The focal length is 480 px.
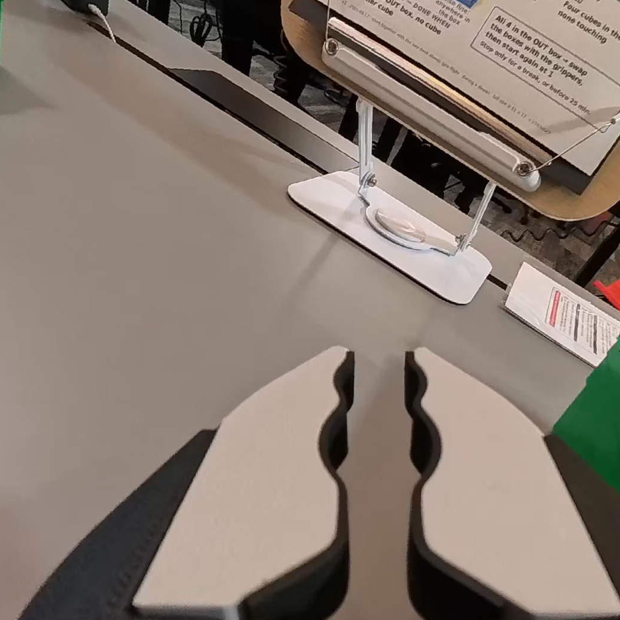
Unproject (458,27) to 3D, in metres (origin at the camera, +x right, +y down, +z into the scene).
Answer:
(0.123, -0.218, 0.405)

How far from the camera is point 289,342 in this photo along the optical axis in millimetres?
338

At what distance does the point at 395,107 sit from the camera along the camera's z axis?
0.43m

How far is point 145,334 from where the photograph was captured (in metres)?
0.30

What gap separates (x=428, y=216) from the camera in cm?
64.3

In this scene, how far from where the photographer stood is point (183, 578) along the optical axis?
6.6cm

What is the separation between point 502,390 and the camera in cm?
37.7

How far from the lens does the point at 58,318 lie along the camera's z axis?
0.29m

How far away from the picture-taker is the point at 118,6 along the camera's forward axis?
2.737ft

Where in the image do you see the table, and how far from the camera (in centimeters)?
(59, 242), 34.3 centimeters
